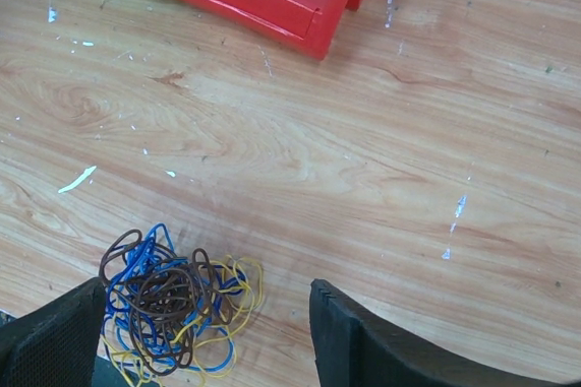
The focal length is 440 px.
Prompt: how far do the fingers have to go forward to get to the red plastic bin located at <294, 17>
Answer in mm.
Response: ~192 millimetres

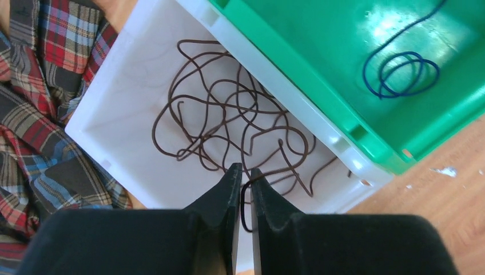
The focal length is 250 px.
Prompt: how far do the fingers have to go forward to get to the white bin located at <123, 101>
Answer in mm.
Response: ~34 millimetres

